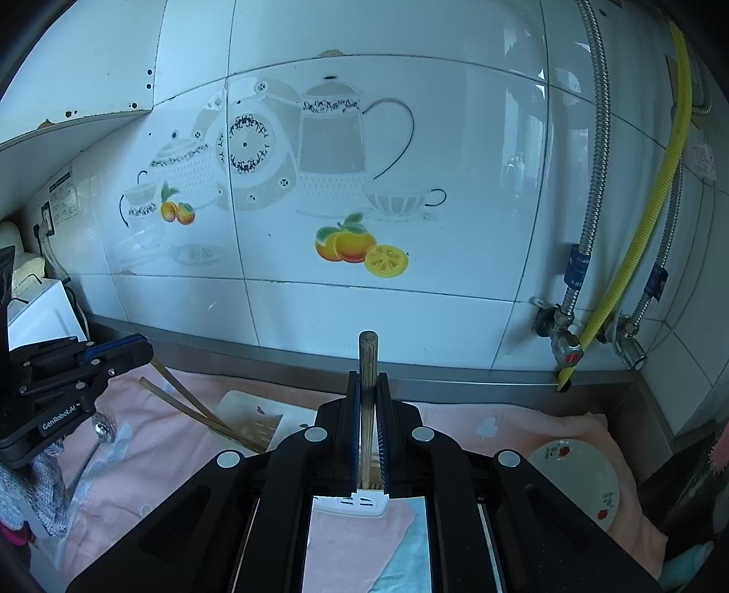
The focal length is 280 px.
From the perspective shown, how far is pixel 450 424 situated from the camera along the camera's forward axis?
365 mm

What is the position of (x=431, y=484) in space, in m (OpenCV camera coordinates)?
(0.018, 0.046, 0.062)

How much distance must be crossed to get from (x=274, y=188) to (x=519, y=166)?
0.822ft

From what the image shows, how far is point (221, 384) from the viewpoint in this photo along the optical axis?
39.1cm

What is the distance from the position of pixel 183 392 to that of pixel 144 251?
0.26m

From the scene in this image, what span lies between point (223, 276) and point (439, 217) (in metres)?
0.27

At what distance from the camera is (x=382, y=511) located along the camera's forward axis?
276 millimetres

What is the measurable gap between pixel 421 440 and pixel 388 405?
2.3cm

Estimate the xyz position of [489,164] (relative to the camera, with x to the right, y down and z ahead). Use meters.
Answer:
(0.120, -0.139, 0.223)

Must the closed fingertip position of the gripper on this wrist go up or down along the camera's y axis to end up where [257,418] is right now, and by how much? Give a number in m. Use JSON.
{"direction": "down", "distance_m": 0.087}

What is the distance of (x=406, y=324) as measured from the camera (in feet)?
1.10

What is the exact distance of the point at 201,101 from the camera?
210mm

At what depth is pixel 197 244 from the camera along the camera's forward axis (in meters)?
0.31

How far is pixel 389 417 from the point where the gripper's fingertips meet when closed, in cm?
3.9

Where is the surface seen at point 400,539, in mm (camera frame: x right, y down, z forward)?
(45, 281, 257)

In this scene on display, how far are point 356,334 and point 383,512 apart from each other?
237 mm

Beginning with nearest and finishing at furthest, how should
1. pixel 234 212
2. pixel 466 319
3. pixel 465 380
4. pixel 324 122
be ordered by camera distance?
1. pixel 324 122
2. pixel 234 212
3. pixel 466 319
4. pixel 465 380

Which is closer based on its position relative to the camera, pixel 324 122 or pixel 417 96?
pixel 417 96

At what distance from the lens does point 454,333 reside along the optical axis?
332 millimetres

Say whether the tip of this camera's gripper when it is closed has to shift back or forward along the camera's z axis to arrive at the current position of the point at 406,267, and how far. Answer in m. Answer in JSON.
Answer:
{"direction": "forward", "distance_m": 0.166}

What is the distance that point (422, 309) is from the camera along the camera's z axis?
321mm

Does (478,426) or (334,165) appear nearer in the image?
(334,165)

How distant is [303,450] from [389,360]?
0.997 feet

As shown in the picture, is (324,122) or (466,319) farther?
(466,319)

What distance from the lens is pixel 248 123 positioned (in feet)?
0.74

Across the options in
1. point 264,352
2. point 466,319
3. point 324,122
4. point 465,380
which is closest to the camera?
point 324,122

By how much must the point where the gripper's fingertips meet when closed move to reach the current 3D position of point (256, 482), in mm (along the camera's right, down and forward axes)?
(-32, 13, -64)
